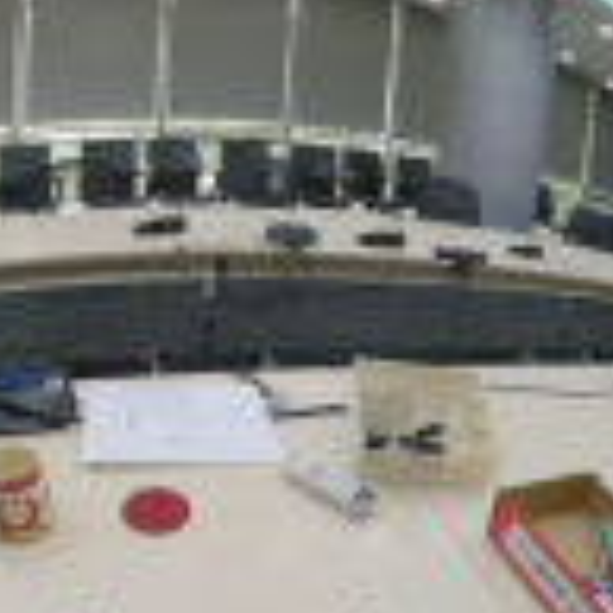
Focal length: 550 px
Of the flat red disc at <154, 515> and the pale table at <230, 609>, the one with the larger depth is the flat red disc.
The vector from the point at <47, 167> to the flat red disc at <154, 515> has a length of fourteen feet.
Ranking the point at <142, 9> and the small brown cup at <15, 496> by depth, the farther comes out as the point at <142, 9>.
